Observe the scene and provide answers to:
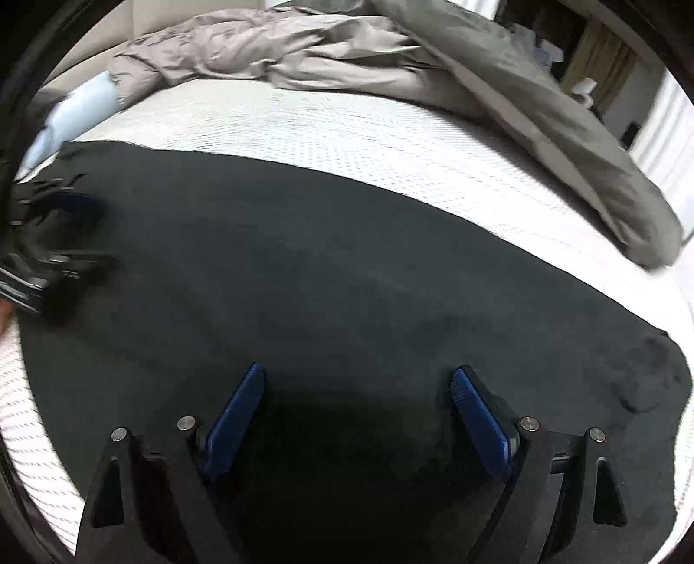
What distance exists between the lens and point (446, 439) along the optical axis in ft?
0.345

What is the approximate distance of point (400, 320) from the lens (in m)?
0.135

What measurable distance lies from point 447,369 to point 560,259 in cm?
20.5

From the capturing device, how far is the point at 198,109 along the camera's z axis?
0.302m

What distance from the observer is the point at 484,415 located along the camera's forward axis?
0.079 metres

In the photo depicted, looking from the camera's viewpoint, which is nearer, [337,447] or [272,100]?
[337,447]

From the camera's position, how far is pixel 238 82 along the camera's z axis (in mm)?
412

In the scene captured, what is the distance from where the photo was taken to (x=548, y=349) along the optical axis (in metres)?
0.143

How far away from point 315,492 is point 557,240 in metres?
0.324

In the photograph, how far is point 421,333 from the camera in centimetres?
13.3

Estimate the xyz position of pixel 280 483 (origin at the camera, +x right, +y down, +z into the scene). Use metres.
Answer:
(-0.030, 0.075, 0.084)

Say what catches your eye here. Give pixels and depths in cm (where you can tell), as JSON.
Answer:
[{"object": "mattress", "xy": [347, 130], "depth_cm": 28.7}, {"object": "pants", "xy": [347, 269]}, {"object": "rumpled duvet", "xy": [304, 48]}]

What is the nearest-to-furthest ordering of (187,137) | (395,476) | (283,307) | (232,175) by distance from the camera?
(395,476)
(283,307)
(232,175)
(187,137)

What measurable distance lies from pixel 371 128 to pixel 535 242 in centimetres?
24.8

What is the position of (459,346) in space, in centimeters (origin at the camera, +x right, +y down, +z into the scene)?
(5.5, 2.7, 13.3)

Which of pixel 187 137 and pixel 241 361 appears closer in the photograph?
pixel 241 361

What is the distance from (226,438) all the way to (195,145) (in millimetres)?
314

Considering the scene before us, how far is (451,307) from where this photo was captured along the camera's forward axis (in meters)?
0.145
